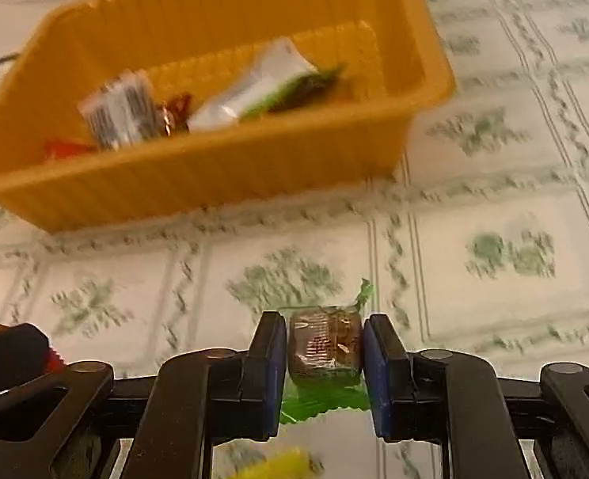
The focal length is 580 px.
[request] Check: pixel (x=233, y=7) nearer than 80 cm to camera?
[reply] Yes
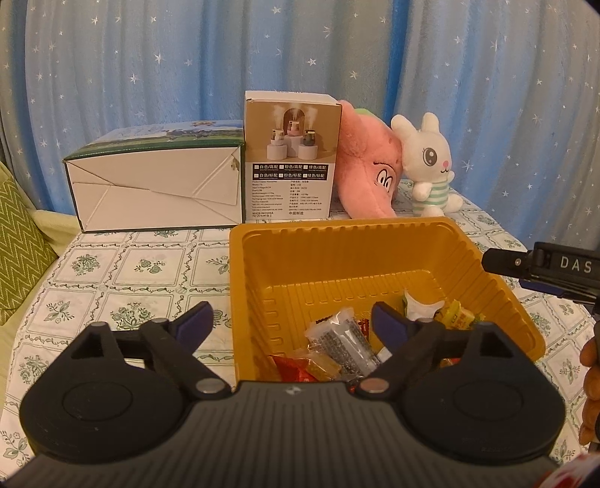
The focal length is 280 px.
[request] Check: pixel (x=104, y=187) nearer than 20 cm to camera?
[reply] No
